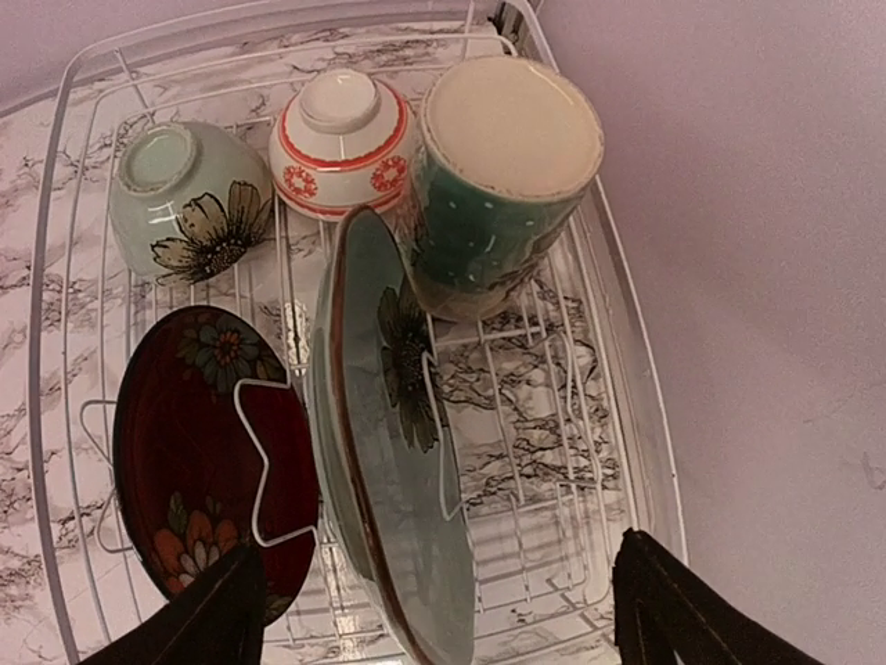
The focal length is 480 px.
If this photo were flipped horizontally, which side would the dark red plate located at (188, 467) be on, right or left?
=> right
If I rotate the picture 270 degrees clockwise, is the gripper above or below the flower located at (219, 236)?
=> above
